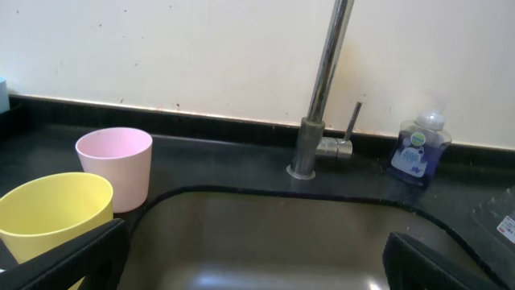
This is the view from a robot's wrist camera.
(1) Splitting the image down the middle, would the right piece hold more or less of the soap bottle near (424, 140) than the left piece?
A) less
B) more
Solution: B) more
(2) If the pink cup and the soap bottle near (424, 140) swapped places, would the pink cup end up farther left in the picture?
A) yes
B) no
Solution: B) no
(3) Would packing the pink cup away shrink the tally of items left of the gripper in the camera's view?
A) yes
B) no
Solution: A) yes
